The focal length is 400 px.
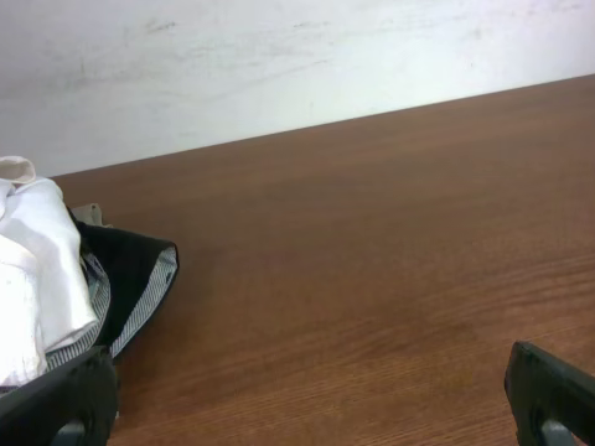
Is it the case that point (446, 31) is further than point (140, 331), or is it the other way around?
point (446, 31)

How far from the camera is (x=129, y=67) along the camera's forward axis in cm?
53.8

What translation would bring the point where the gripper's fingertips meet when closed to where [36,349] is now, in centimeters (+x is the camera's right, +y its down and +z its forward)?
(-13.7, 3.1, 11.6)

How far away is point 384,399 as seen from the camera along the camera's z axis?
25.5 centimetres

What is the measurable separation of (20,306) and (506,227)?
384 mm

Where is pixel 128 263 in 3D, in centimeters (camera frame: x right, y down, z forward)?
(-13.1, 3.1, 31.8)

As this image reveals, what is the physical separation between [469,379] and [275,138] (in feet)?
1.454

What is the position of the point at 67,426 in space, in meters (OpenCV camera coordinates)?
(-0.045, 0.040, 0.080)

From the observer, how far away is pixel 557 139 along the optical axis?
0.503 m

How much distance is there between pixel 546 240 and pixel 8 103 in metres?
0.652

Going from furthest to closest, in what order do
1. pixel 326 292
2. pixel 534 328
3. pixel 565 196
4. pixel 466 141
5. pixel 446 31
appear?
pixel 446 31, pixel 466 141, pixel 565 196, pixel 326 292, pixel 534 328

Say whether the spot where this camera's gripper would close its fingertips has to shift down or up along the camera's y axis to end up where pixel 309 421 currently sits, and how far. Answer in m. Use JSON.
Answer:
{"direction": "down", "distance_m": 0.090}

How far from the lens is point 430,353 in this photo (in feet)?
0.909

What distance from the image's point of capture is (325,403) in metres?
0.258

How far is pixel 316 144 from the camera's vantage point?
574 millimetres

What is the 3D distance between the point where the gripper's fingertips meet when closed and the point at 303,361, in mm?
202

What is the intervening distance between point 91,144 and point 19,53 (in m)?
0.133

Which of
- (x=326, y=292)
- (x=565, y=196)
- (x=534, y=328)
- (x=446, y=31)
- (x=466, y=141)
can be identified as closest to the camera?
(x=534, y=328)

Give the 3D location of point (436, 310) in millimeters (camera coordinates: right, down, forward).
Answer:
(108, 68, 307)

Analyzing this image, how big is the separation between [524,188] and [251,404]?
1.166 feet

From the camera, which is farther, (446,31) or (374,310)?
(446,31)

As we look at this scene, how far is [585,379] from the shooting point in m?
0.070

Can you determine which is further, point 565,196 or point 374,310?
point 565,196

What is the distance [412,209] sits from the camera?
418 millimetres

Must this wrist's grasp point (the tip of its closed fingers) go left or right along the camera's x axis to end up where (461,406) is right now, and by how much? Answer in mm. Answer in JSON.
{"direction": "right", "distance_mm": 99}

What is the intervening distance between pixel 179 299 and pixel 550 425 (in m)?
0.316

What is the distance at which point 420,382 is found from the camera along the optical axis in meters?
0.261
